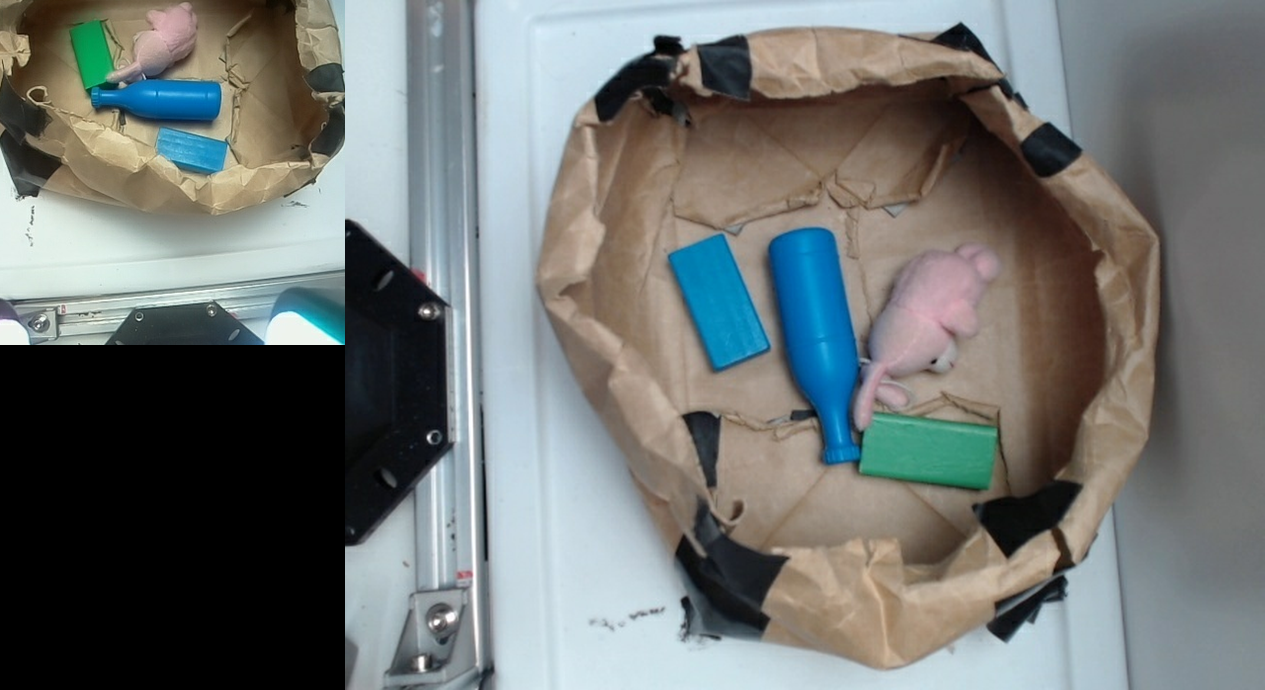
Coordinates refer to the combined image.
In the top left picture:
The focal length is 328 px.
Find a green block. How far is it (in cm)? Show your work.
Location: (92, 53)
Opposite edges: (76, 60), (110, 50)
Size in the image = sqrt((110 - 76)**2 + (60 - 50)**2) = 35 px
Physical size ~ 3.2 cm
Depth = focal length * physical size / size in the image = 328 * 3.2 / 35 = 30.0 cm
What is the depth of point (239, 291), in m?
0.291
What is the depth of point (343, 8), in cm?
29.2
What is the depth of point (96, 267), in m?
0.293
